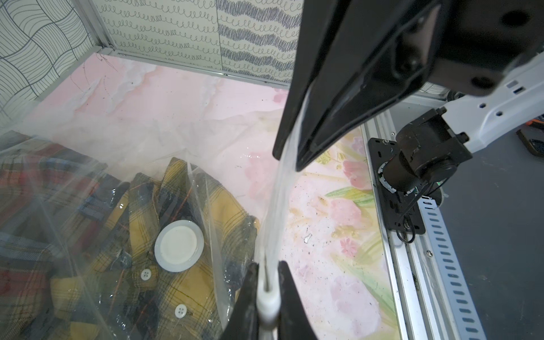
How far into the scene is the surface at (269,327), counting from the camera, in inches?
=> 2.6
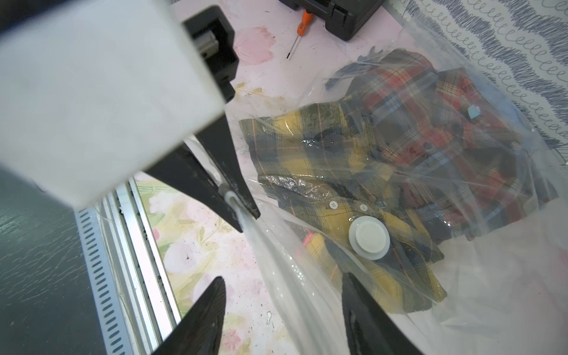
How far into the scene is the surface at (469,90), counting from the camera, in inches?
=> 14.6
